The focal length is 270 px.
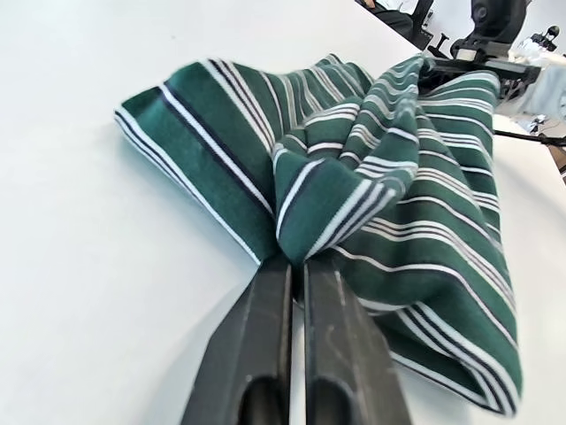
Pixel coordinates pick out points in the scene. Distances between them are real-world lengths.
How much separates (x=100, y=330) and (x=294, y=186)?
70 mm

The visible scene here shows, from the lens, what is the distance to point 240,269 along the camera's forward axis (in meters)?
0.10

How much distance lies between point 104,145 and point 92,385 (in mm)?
88

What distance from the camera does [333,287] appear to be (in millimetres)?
68

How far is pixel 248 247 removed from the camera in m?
0.09

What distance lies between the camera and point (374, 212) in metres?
0.08

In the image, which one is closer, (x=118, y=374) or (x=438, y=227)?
(x=118, y=374)

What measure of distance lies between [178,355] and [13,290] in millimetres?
48

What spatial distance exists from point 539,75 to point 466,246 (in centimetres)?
29.4

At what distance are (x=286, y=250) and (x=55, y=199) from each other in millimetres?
81

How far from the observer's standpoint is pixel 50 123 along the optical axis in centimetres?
10.5

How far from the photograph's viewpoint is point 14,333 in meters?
0.07

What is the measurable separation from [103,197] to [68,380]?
0.196 feet

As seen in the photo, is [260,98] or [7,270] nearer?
[7,270]

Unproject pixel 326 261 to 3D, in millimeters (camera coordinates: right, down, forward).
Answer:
(10, 8, 76)

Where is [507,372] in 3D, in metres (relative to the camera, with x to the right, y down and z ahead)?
(0.063, 0.041, 0.078)

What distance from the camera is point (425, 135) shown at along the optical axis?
142 mm

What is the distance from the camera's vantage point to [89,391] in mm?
69

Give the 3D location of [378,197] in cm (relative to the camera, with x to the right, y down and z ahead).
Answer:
(2.4, -0.9, 7.3)

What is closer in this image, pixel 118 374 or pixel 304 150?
pixel 118 374

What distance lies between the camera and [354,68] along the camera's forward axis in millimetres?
210
